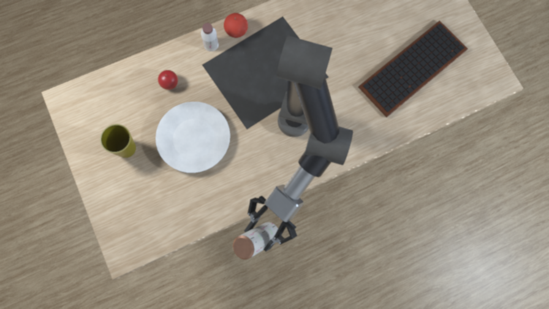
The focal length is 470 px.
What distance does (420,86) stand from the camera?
145.5cm

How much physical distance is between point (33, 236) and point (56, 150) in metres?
0.42

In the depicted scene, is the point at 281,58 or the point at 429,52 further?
the point at 429,52

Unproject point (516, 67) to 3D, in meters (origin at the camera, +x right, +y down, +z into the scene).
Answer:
(1.275, -0.457, 2.474)

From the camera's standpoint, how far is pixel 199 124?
1414mm

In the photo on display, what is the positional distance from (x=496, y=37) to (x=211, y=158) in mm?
1894

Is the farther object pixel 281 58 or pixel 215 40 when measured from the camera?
pixel 215 40

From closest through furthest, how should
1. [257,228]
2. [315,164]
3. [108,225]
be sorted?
[315,164], [257,228], [108,225]

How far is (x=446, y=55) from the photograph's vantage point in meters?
1.48

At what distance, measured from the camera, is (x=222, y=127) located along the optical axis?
140.1 cm

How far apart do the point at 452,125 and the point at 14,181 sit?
2.17 metres

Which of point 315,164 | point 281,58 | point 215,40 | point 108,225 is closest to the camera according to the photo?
point 281,58

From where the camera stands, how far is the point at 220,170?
138.5cm

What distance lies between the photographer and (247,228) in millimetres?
1061

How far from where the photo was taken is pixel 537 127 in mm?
2395

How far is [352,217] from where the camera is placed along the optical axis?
2254mm

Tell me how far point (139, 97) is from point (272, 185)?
19.25 inches

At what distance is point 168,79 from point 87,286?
123.6 cm

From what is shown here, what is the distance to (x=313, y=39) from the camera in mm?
1499

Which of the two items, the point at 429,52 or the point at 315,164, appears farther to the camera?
the point at 429,52

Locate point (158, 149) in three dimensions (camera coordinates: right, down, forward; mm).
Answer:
(-339, -13, 1369)

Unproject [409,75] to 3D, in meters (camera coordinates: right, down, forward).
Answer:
(0.421, -0.247, 1.460)

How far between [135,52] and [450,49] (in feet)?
5.25
